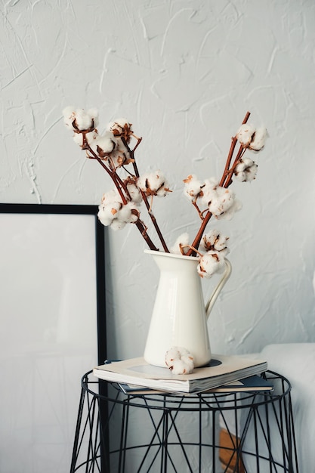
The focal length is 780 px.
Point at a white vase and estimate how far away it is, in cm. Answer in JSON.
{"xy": [180, 309], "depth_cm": 143.9}
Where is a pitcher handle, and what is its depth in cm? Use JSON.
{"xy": [218, 288], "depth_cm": 149.6}
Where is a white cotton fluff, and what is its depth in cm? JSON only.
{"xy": [80, 118], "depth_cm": 136.0}
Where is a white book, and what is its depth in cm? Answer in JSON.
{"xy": [180, 381], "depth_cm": 132.3}
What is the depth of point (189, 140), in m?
1.75
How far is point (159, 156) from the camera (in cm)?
172.6
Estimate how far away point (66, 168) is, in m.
1.65
